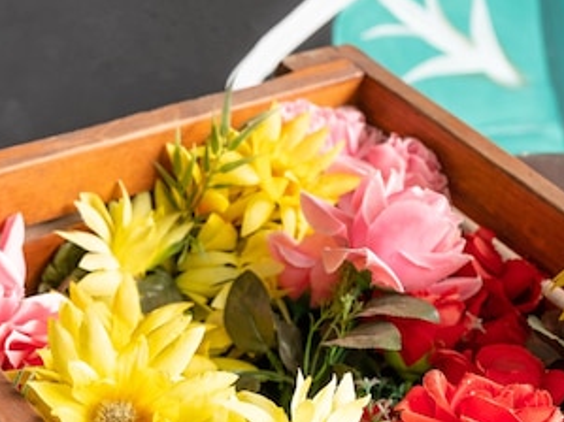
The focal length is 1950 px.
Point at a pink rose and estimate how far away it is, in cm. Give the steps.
Location: (395, 238)
Edge pixels: (302, 200), (480, 283)
Span in pixels = √((480 - 302)² + (283 - 200)²) = 196 px
Physical span ≈ 9.0 cm
Depth = focal length × physical span / span in pixels = 1950 × 9.0 / 196 = 89.5 cm
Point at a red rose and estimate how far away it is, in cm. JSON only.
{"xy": [470, 419], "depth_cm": 80.5}
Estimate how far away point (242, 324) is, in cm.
89.6
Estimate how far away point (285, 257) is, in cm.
92.1
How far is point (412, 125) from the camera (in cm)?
100.2
